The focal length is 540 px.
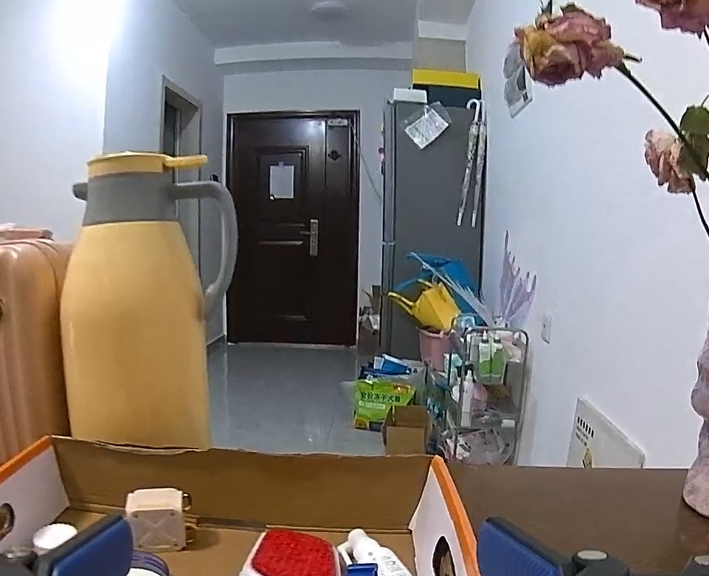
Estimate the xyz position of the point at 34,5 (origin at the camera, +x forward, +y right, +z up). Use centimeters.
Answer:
(244.5, -177.7, 178.6)

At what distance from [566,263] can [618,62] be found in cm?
136.4

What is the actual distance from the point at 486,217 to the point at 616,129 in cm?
164.7

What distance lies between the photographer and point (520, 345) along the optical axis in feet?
6.35

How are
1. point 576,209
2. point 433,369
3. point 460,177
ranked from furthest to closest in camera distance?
point 460,177 > point 433,369 > point 576,209

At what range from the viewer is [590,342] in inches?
54.31

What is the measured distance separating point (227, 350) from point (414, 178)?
2474 mm

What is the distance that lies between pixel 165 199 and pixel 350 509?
12.19 inches

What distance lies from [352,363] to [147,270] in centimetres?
386.1

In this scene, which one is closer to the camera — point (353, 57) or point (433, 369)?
point (433, 369)

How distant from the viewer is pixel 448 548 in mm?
316

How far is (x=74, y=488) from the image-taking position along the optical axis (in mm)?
393

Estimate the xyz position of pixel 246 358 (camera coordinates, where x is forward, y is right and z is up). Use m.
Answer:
(4.307, -0.877, -0.570)

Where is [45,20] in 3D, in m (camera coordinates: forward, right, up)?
(2.450, -1.681, 1.645)

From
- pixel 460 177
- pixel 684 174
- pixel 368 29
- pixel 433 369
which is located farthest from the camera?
pixel 368 29

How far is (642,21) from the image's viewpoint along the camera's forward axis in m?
1.00

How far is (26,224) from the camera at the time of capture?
2.54 metres

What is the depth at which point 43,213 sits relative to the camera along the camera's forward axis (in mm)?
2532

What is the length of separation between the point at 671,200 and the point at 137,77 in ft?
9.51

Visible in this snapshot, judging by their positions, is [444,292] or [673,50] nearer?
[673,50]

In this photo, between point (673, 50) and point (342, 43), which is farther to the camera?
point (342, 43)

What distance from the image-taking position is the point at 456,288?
2.38 metres

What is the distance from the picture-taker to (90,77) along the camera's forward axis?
247.4 cm
